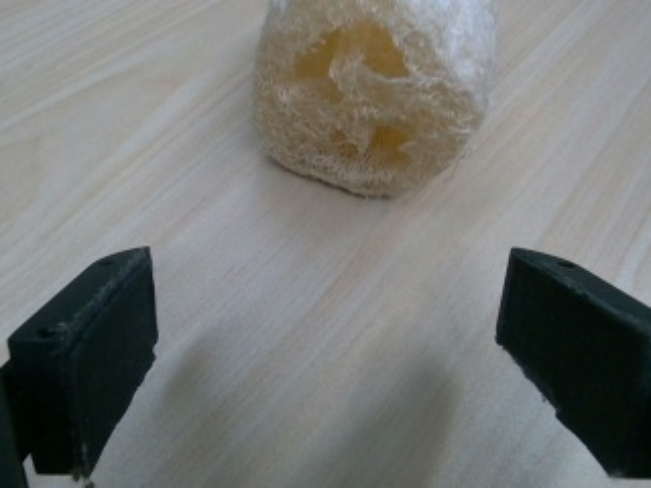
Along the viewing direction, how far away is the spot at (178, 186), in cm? 14.0cm
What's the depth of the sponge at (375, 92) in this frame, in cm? 10.8cm
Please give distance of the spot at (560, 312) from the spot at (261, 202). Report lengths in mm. 89mm
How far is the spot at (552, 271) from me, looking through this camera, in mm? 84mm
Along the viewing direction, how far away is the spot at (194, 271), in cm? 12.6cm
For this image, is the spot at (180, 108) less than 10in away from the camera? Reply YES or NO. YES
